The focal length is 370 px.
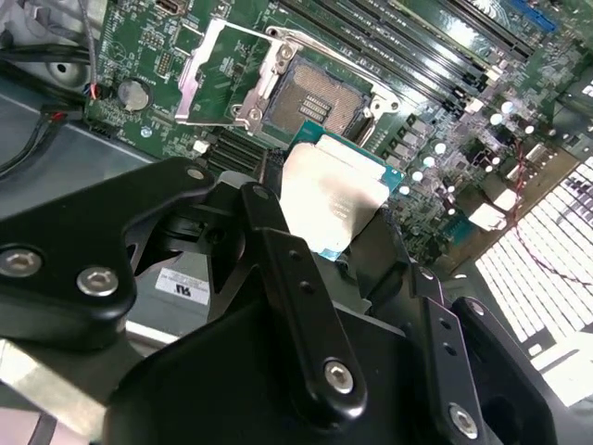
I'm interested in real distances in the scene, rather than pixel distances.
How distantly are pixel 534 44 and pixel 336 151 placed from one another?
0.18m

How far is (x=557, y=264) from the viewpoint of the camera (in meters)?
0.23

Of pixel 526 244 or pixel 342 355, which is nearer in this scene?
pixel 342 355

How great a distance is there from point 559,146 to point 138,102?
0.29 m

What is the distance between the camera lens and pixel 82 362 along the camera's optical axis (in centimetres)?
6.1

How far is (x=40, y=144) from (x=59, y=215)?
0.18 meters

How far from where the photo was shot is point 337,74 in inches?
9.47

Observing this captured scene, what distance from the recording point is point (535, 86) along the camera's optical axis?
0.24 metres

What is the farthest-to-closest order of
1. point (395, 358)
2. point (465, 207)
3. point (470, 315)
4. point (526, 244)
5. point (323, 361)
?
point (465, 207), point (526, 244), point (470, 315), point (395, 358), point (323, 361)

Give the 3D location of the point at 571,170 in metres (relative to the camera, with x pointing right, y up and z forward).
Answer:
(0.184, 0.033, 0.242)

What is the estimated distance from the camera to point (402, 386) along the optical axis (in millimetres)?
79

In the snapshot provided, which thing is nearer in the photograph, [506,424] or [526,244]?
[506,424]

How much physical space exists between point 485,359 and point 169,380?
0.290 feet

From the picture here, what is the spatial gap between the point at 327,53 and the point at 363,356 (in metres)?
0.20

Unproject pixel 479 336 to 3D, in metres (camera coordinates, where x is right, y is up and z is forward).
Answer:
(0.054, -0.034, 0.108)

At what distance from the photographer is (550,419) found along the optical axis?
84mm

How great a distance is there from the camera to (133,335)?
0.17 m

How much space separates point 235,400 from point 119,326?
24mm

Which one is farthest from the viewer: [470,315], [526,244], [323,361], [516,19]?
[526,244]

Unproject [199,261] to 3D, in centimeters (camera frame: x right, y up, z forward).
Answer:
(-5.9, -2.6, 22.6)

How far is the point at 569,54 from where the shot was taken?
233mm

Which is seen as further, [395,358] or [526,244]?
[526,244]

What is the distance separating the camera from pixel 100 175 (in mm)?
239
